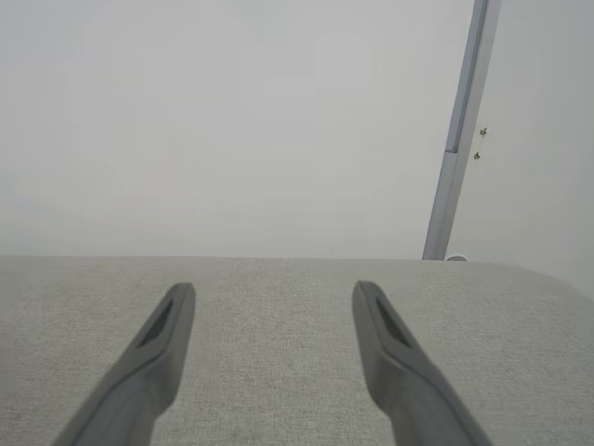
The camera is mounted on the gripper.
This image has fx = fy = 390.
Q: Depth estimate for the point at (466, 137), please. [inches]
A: about 25.6 in
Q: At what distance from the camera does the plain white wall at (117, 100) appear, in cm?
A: about 51.5 cm
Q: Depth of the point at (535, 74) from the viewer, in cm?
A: about 62.2 cm
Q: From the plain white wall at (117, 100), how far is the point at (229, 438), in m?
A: about 0.461 m
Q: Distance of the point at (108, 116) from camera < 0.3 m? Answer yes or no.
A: no
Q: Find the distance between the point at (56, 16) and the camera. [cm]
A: about 46.8 cm
